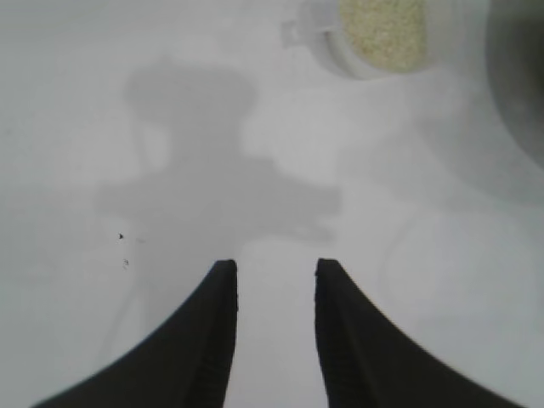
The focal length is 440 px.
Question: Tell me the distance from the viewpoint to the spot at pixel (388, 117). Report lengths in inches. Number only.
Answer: 12.1

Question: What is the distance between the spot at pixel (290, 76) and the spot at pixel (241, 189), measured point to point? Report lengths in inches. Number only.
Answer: 3.4

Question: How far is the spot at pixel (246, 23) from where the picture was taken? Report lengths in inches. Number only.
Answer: 11.6

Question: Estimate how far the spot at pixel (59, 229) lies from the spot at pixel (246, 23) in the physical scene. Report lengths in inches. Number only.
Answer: 7.7

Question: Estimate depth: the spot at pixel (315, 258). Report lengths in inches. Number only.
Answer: 12.8

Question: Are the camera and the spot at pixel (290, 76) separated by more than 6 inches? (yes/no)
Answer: yes

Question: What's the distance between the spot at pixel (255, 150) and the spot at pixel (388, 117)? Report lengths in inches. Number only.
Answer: 3.8

